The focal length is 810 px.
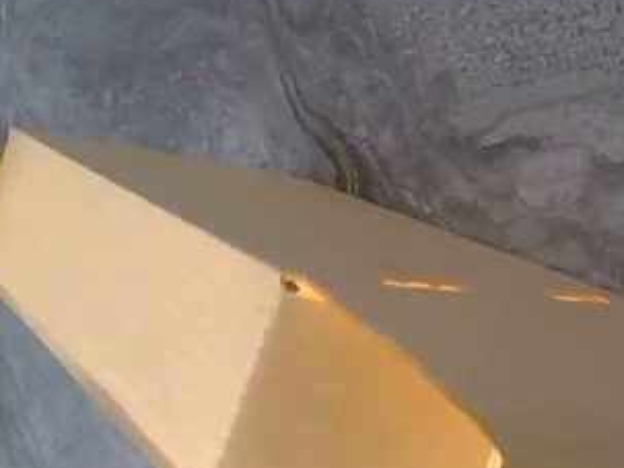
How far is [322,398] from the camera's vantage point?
0.424 feet

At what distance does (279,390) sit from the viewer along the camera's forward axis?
0.420 ft

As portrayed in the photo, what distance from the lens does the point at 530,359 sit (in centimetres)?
12.6

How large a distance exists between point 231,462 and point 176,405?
1.8 cm

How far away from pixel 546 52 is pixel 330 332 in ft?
0.387

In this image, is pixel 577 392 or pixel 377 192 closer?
pixel 577 392

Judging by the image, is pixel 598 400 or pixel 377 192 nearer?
pixel 598 400

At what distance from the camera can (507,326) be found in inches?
5.51

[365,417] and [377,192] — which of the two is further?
[377,192]

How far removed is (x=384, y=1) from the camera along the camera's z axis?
0.263m

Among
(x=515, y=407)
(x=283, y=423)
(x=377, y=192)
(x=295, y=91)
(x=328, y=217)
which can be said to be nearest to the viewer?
(x=515, y=407)

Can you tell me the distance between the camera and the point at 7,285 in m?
0.215

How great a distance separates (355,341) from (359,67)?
6.48 inches

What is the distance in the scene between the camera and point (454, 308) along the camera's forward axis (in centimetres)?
14.3

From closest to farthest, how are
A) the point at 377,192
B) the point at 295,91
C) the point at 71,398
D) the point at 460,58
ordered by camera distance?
the point at 460,58, the point at 377,192, the point at 295,91, the point at 71,398

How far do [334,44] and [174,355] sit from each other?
0.168 meters

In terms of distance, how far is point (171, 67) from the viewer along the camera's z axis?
0.391m

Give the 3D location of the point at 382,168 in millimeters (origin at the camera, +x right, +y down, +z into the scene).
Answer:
(23, -21, 264)

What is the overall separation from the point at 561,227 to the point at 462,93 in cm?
5.4

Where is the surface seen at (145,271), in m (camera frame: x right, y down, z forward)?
(-0.031, 0.007, 0.161)

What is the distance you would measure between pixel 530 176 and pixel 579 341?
0.258 feet

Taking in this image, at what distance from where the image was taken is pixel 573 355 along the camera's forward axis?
133 mm

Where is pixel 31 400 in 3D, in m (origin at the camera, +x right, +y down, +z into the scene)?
(-0.187, 0.114, 0.578)
